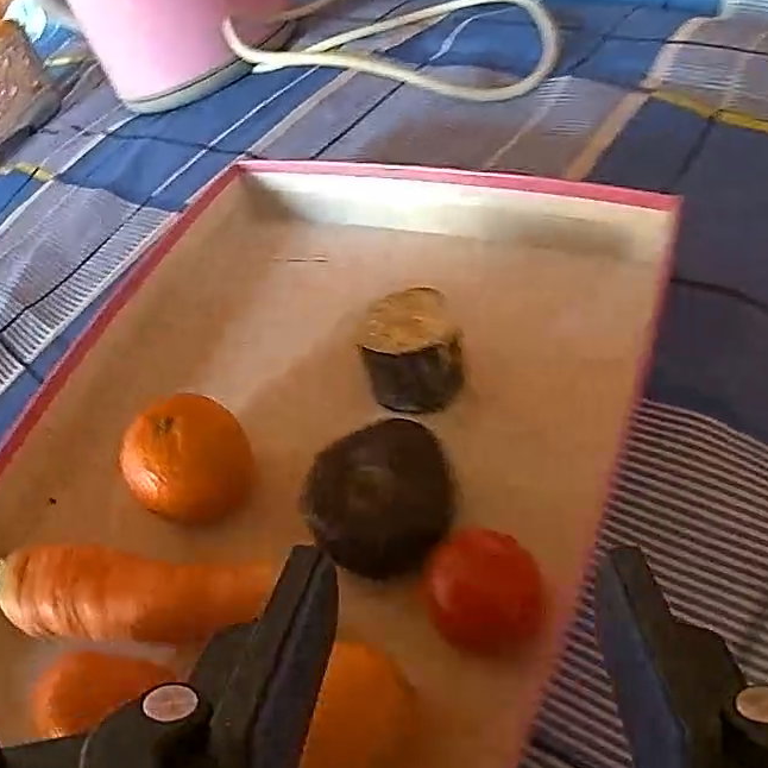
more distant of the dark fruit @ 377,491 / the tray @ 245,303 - the tray
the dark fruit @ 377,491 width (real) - 3.9 centimetres
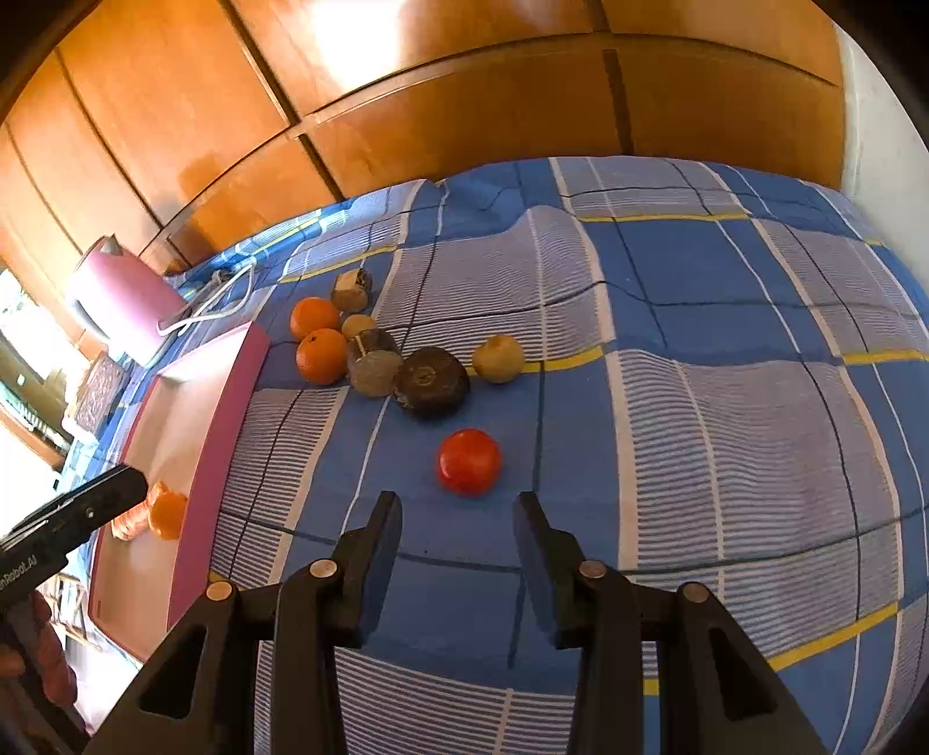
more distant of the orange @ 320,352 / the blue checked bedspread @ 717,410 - the orange
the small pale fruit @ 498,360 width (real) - 2.7 centimetres
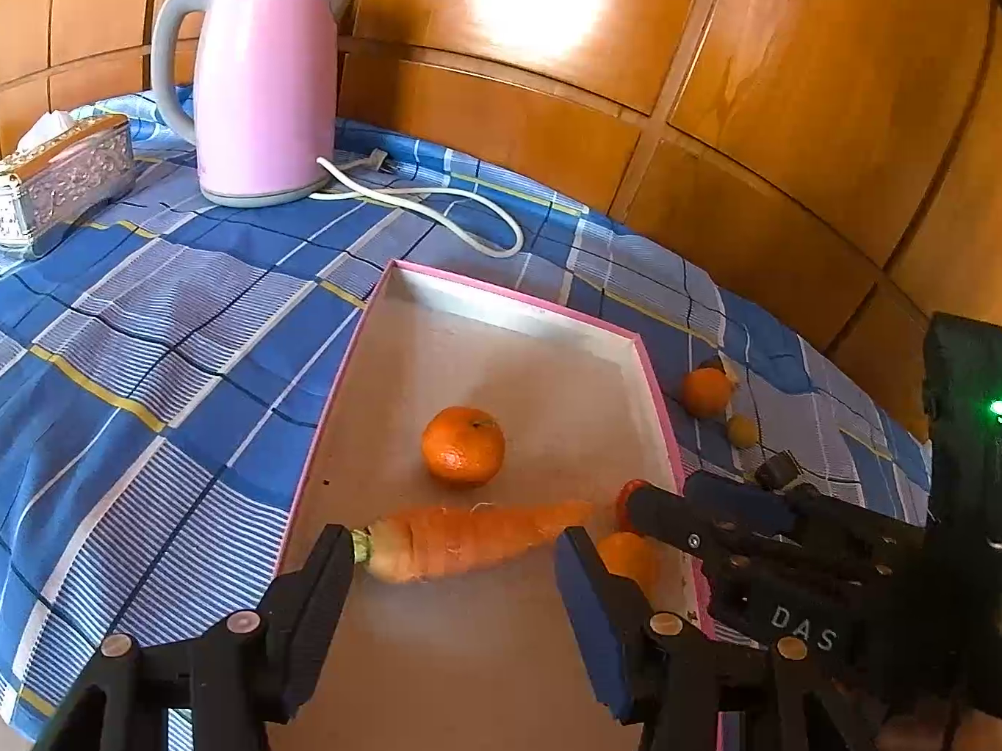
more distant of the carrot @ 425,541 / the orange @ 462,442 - the orange
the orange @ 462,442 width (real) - 3.7 centimetres
